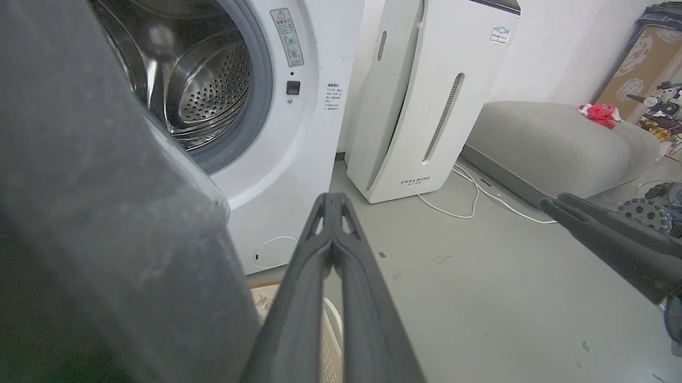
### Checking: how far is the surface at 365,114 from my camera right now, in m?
0.931

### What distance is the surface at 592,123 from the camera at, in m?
1.204

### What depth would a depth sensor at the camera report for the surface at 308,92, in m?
0.447

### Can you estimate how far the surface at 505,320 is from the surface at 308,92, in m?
0.779

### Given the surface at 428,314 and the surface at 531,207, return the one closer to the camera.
surface at 428,314

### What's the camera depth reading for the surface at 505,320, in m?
0.696

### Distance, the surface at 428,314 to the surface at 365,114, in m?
0.660

